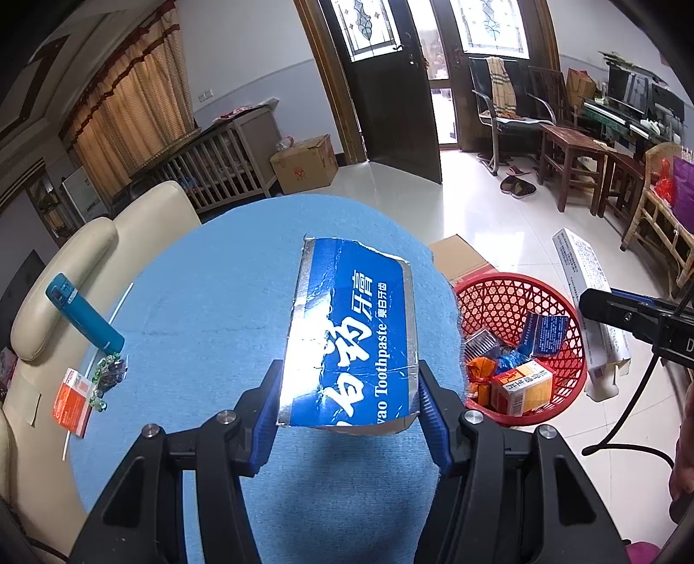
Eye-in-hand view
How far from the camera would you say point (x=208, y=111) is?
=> 196 centimeters
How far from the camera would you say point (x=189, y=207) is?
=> 91 centimeters
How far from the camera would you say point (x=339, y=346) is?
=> 10 centimeters
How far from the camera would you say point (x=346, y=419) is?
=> 9 centimeters
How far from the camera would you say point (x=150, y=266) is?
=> 64 centimeters
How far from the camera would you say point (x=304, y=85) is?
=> 178 centimeters
